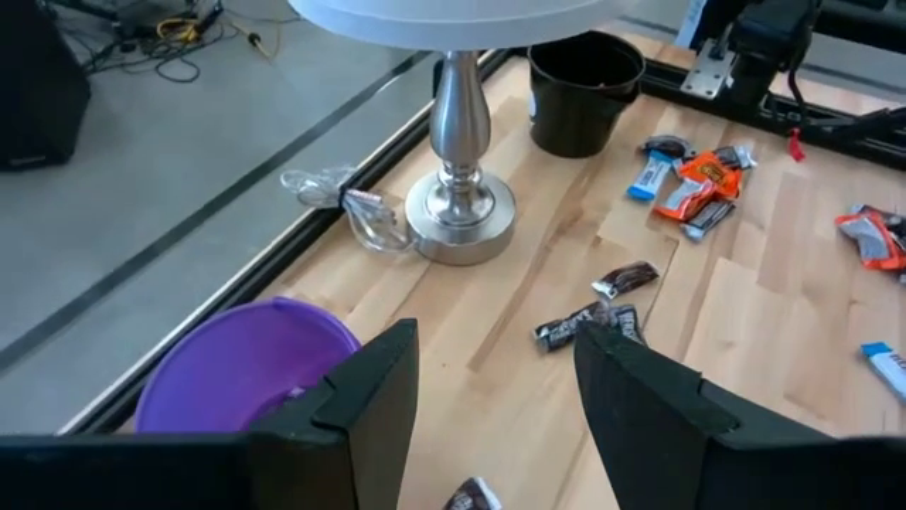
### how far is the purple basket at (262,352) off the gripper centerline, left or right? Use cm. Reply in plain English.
Compared with the fingertips, the purple basket at (262,352) sits off to the side by 17.0 centimeters to the left.

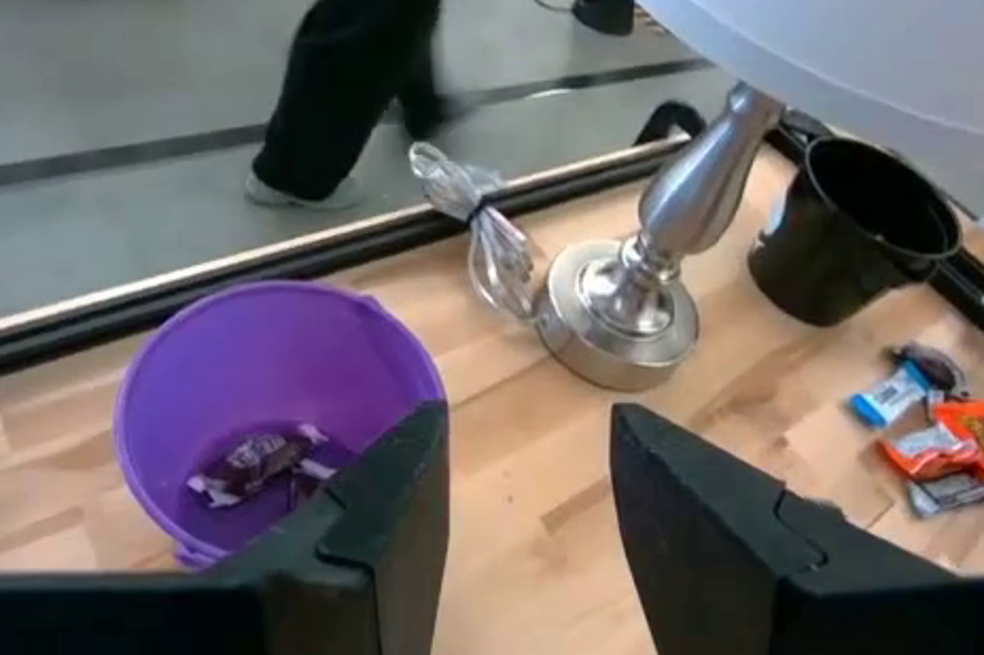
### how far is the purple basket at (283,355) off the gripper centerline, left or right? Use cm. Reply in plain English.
Compared with the fingertips, the purple basket at (283,355) sits off to the side by 11.6 centimeters to the left.

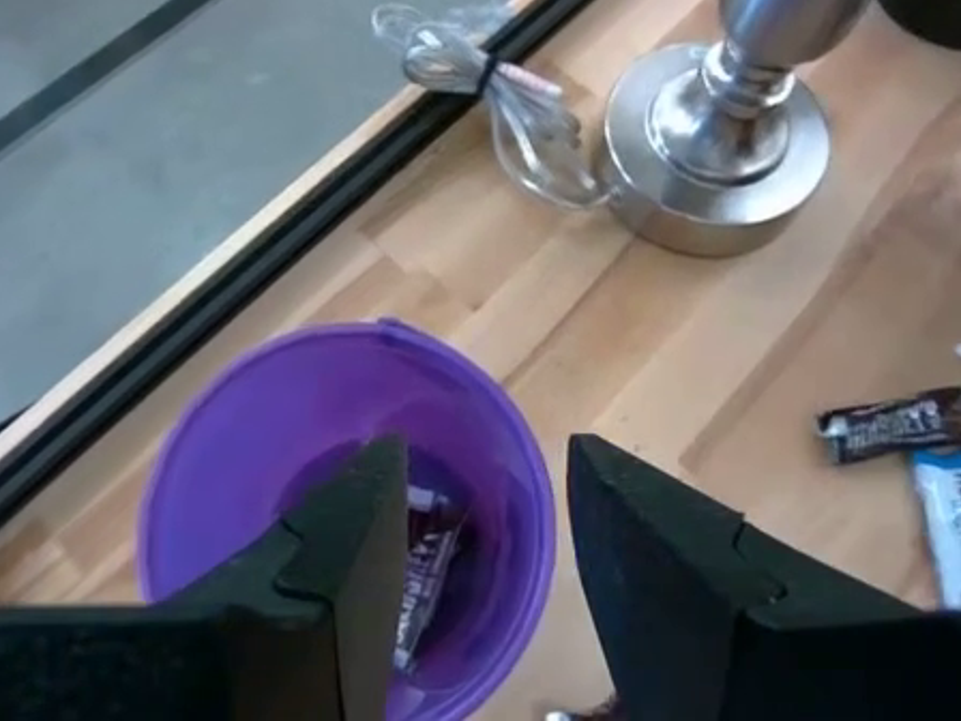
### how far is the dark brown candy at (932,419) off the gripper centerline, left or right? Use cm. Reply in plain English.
Compared with the fingertips, the dark brown candy at (932,419) sits off to the side by 24.4 centimeters to the right.

